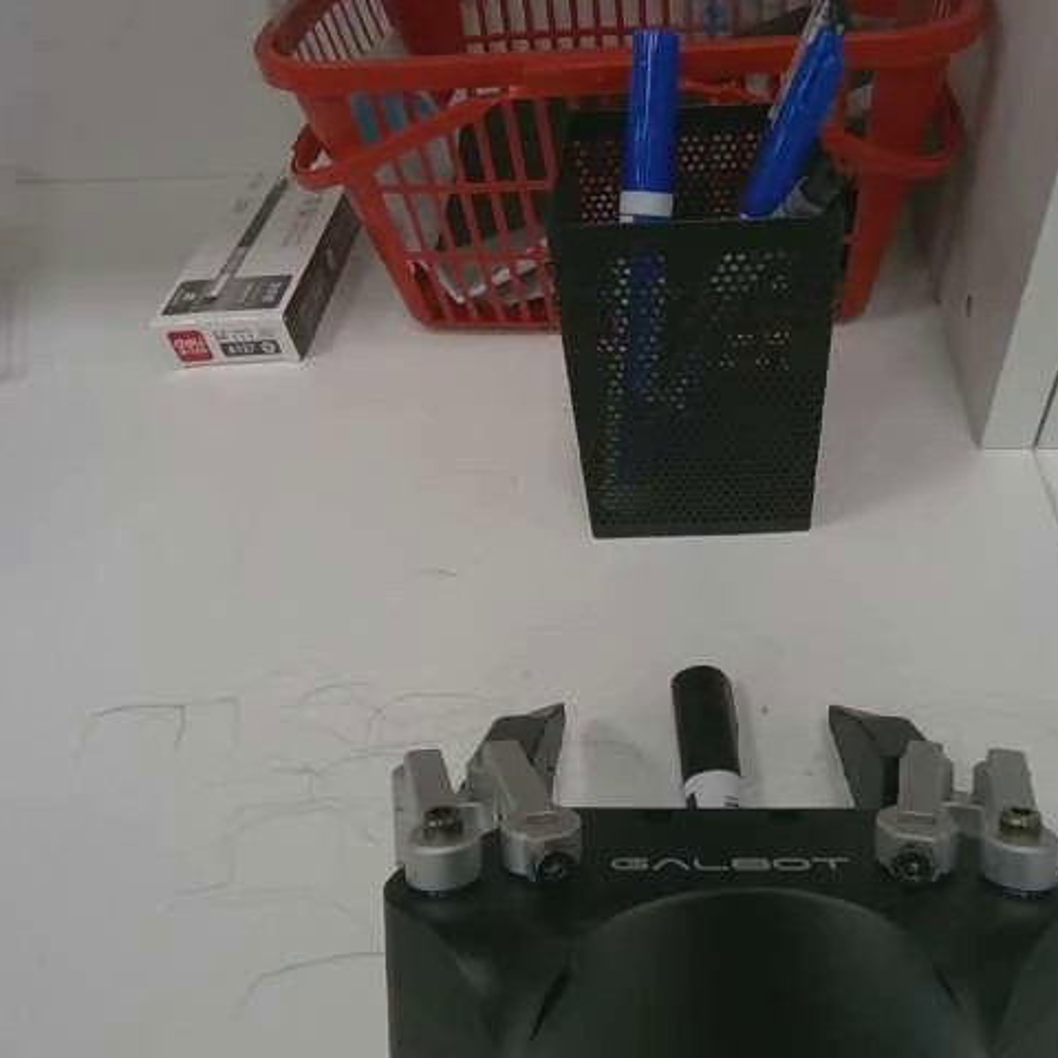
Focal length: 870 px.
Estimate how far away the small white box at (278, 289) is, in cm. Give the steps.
Real size: about 6.4 cm
Endpoints: (203, 252), (325, 313)
Apparent size = sqrt((325 - 203)^2 + (313 - 252)^2) = 136 px
Depth = focal length * real size / apparent size = 870 * 6.4 / 136 = 40.9 cm
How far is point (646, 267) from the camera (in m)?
0.215
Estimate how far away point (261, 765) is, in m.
0.237
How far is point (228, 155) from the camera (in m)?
0.488
